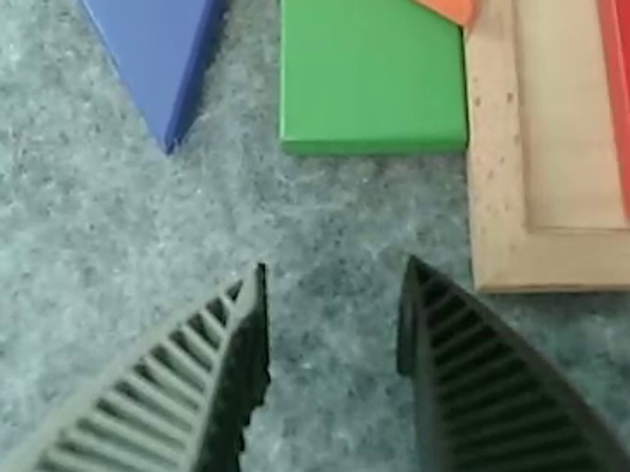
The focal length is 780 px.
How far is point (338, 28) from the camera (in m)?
0.147
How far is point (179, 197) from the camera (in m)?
0.148
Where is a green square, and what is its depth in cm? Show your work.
Location: (370, 64)
Opposite edges: (279, 65), (463, 65)
Apparent size = 463 - 279 = 184 px
Real size ≈ 3.4 cm
Distance = focal length * real size / apparent size = 780 * 3.4 / 184 = 14.4 cm
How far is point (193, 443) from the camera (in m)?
0.089
